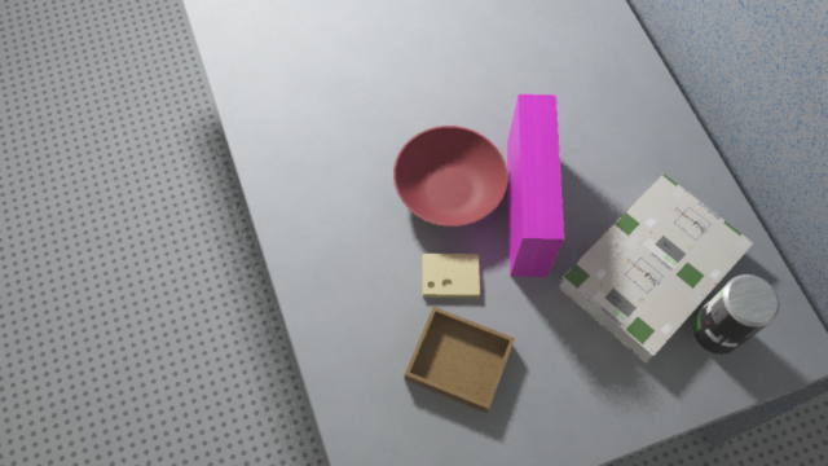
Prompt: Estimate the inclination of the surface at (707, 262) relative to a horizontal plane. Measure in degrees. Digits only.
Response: 0

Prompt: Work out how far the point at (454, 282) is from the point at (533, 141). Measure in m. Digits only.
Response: 0.212

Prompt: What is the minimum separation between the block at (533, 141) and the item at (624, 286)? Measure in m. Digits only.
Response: 0.019

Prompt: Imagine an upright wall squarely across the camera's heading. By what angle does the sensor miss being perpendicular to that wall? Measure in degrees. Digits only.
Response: 25

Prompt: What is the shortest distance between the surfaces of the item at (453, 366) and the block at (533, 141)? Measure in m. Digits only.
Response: 0.089

